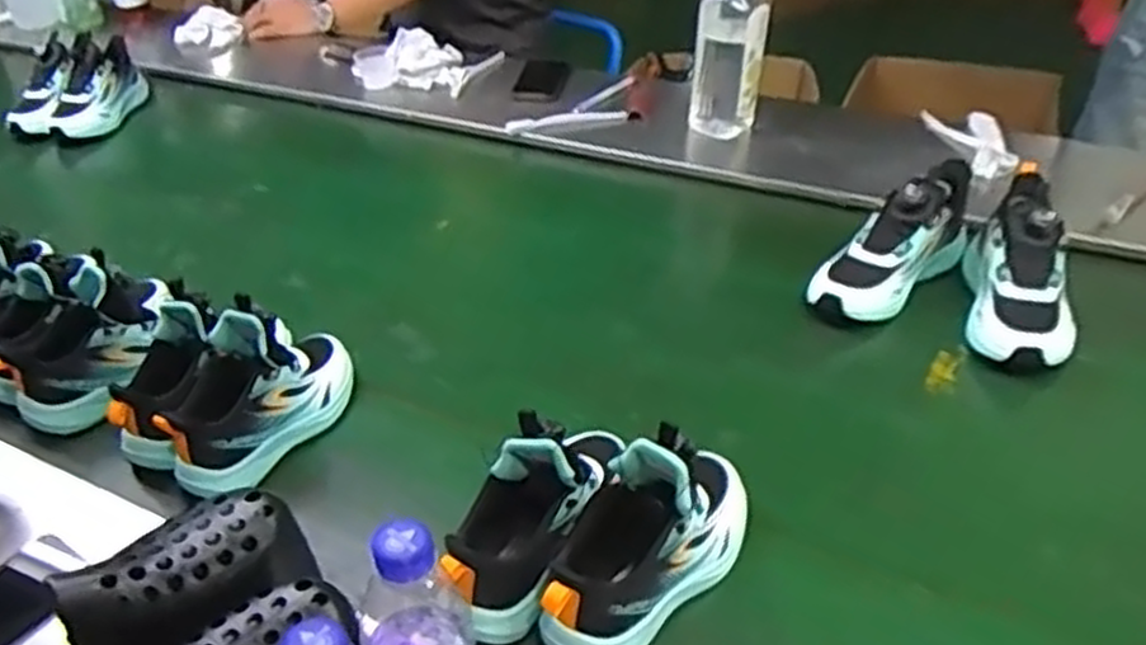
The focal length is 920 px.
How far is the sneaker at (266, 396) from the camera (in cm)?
81.1
